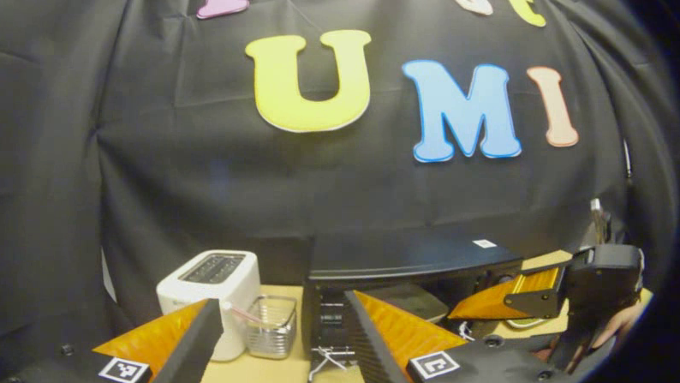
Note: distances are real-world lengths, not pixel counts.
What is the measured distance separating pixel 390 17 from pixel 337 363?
990 mm

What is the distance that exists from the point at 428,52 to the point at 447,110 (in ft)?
0.691

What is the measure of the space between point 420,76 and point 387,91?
0.119m

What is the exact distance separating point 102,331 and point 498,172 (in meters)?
1.271

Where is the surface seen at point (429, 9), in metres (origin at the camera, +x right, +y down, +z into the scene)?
(0.350, -0.660, 0.692)

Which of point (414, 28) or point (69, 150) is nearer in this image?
point (69, 150)

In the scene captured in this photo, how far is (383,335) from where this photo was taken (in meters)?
0.106

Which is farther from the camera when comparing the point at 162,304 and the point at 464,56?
the point at 464,56

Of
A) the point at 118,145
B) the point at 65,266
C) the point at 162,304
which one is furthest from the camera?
the point at 118,145

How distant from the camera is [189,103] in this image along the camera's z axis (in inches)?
24.99

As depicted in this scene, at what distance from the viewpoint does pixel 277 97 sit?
2.137 feet

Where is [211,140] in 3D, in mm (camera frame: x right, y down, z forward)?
(-332, -153, 644)

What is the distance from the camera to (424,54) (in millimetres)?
693

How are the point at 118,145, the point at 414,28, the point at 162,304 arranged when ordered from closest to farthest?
the point at 162,304, the point at 118,145, the point at 414,28

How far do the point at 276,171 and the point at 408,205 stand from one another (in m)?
0.352

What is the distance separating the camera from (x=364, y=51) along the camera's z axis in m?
0.678

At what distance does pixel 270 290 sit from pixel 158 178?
0.468 meters

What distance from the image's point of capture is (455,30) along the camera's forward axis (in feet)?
2.295

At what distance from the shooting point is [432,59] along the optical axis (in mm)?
695

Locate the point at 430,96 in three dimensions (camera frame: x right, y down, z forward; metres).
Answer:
(0.263, -0.287, 0.692)

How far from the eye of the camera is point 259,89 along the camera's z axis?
647 mm

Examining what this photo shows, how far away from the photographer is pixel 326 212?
680 millimetres
